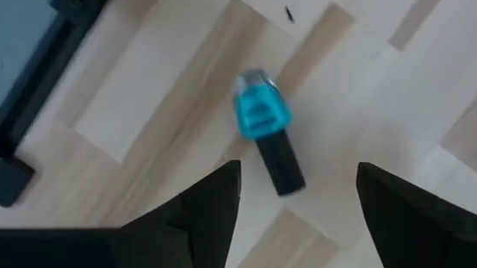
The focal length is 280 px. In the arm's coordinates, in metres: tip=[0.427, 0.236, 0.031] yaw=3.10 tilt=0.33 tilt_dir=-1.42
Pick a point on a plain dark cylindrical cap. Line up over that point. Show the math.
Plain dark cylindrical cap: pixel (274, 144)
Where the gripper would land: (299, 159)
Error right in the picture ≈ -0.011 m
Error up in the picture ≈ 0.009 m
Picture right, in the arm's axes = (cos(yaw), sin(yaw)) = (cos(3.10), sin(3.10)) = (-0.999, 0.042)
Picture up, in the arm's axes = (-sin(yaw), cos(yaw)) = (-0.042, -0.999)
Move = error right × picture right + error up × picture up = -0.011 × (-0.999, 0.042) + 0.009 × (-0.042, -0.999) = (0.011, -0.009) m
New position = tip + move = (0.427, 0.236) + (0.011, -0.009) = (0.438, 0.227) m
Length of the move = √(0.011² + (-0.009)²) = 0.014 m
Already lined up (within 0.02 m)? 0.014 < 0.02, so yes
